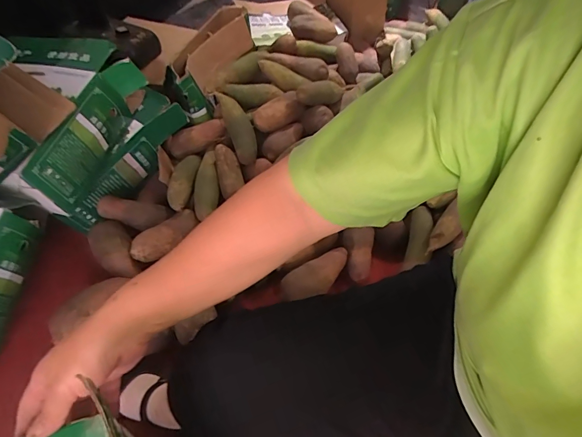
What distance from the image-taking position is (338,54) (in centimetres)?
126.6

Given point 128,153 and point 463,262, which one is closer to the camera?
point 463,262

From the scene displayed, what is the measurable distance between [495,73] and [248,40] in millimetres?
1144

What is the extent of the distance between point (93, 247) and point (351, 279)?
546 mm

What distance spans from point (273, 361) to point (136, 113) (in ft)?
2.423

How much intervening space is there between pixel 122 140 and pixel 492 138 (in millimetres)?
825

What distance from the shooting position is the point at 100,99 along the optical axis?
793mm

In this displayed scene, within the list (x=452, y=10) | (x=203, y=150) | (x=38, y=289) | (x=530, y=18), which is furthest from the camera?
(x=452, y=10)

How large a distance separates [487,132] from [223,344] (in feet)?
0.878

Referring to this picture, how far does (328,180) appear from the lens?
0.996ft

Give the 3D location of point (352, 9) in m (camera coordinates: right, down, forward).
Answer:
(0.221, -0.751, 1.408)

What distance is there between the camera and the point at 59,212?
0.796 meters

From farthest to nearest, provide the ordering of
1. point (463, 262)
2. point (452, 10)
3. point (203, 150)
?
1. point (452, 10)
2. point (203, 150)
3. point (463, 262)

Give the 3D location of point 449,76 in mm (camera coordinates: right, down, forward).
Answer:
(96, -86, 238)

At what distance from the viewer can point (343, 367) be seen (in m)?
0.363

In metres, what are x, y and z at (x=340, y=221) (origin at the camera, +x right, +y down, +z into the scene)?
(0.042, 0.003, 0.331)

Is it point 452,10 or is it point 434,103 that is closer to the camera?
point 434,103

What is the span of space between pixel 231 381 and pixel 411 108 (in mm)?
267

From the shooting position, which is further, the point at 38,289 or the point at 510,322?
the point at 38,289

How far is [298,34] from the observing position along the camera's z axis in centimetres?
131.8

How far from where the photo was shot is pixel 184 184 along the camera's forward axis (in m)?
0.914

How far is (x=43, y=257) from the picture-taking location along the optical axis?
83.2 centimetres

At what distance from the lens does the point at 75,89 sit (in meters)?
0.771
